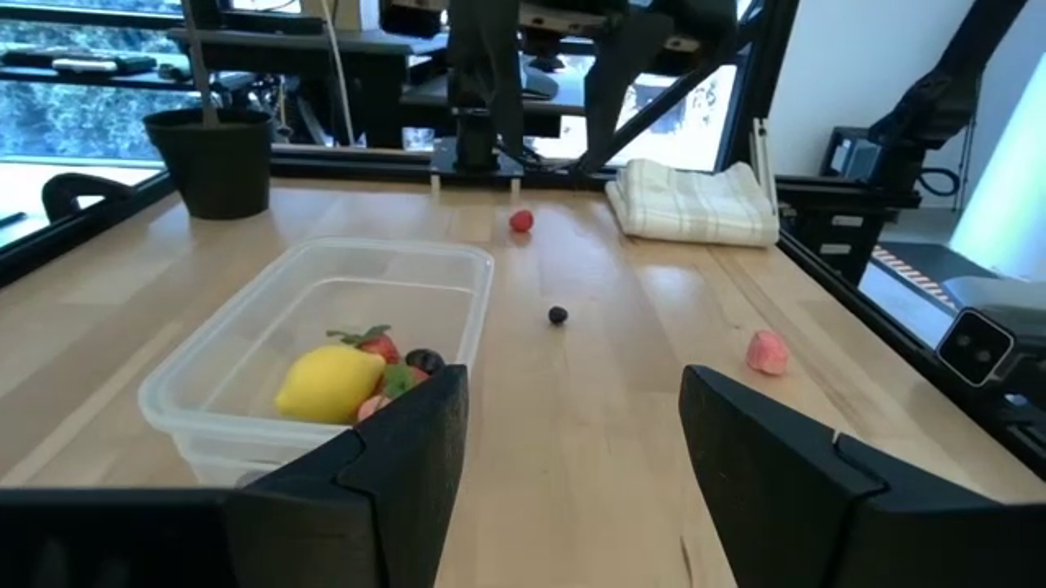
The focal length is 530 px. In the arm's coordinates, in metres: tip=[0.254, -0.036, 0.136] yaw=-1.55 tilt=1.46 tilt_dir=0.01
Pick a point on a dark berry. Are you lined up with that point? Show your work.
Dark berry: pixel (558, 316)
Going straight down, the gripper lands: below the picture
Gap right in the picture ≈ 0.023 m
Gap up in the picture ≈ 0.278 m
Picture right, in the arm's axes = (cos(yaw), sin(yaw)) = (cos(-1.55), sin(-1.55)) = (0.021, -1.000)
Picture up, in the arm's axes = (-sin(yaw), cos(yaw)) = (1.000, 0.021)
Move = gap right × picture right + gap up × picture up = 0.023 × (0.021, -1.000) + 0.278 × (1.000, 0.021) = (0.278, -0.017) m
New position = tip + move = (0.254, -0.036) + (0.278, -0.017) = (0.532, -0.053) m
Distance to move = √(0.278² + (-0.017)²) = 0.279 m
Lined up (within 0.02 m)? 0.279 ≥ 0.02, so no
